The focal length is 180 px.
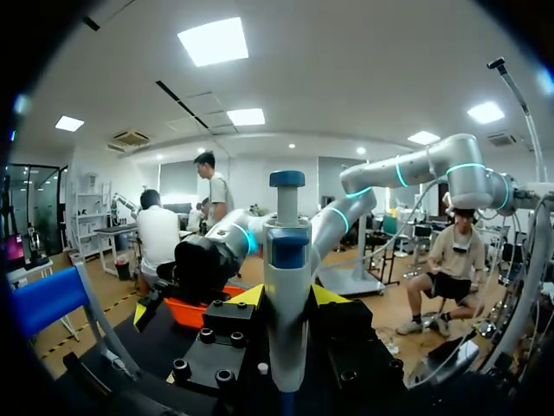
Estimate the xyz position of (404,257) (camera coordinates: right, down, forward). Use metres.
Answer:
(2.639, 0.918, 3.400)

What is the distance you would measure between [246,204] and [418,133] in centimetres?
479.4

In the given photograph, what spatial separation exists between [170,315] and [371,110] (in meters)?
3.340

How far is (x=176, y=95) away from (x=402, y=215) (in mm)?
4825

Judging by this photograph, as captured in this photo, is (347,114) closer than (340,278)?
No

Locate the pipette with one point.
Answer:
[286,285]

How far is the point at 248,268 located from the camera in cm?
305.6

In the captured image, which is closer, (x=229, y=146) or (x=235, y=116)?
(x=235, y=116)

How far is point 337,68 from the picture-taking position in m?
1.494

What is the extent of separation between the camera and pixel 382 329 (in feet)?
4.259

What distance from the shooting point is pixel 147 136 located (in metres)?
2.889

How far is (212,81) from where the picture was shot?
1.661 metres

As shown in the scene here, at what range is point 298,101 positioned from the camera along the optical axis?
2.375 meters

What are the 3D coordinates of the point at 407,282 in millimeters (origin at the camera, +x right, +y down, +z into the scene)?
(1834, 1003, 2206)

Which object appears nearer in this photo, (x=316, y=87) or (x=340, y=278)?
(x=316, y=87)

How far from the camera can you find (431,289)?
1142mm

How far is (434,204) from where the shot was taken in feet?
15.947

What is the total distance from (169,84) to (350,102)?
8.313 feet
